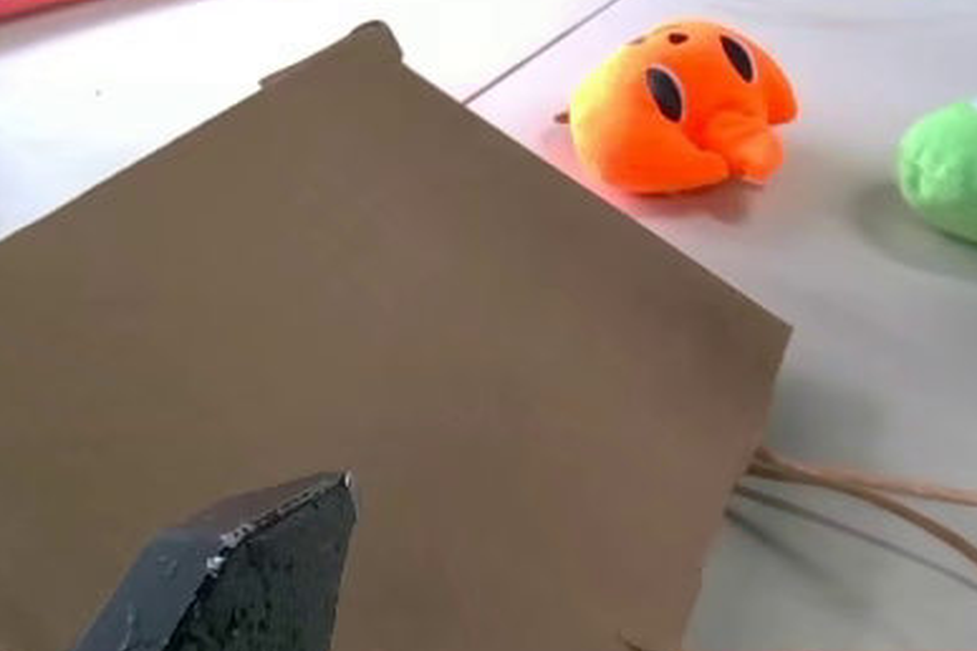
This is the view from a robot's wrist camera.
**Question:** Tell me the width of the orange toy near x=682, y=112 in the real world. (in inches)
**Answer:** 2.5 in

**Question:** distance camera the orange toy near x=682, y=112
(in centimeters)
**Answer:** 36.4 cm

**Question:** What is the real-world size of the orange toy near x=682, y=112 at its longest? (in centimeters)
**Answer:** 8.8 cm

